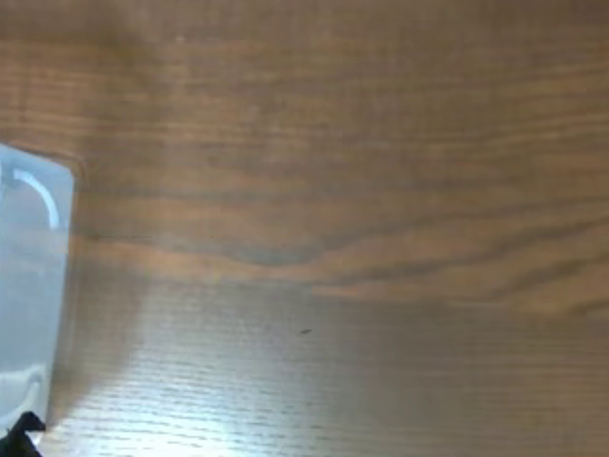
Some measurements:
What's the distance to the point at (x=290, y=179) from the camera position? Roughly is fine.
approx. 13 in
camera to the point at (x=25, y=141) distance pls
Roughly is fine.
approx. 14 in
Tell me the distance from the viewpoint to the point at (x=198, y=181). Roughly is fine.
approx. 14 in
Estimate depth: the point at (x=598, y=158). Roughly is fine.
approx. 13 in
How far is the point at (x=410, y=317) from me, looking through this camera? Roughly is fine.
approx. 13 in
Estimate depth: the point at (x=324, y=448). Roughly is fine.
approx. 13 in
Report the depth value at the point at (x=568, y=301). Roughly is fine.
approx. 13 in
